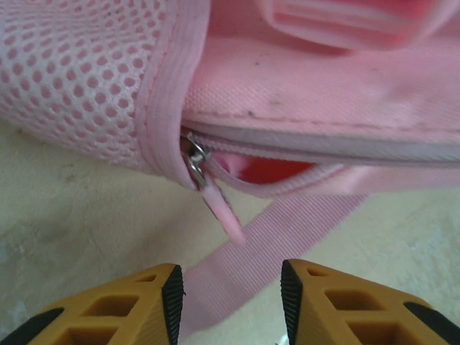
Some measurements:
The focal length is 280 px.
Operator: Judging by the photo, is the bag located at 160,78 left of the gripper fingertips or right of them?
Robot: left
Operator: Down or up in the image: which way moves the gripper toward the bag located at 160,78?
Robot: up
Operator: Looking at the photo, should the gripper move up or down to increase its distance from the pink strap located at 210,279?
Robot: up
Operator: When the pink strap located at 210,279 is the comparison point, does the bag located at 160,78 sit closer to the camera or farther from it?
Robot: closer
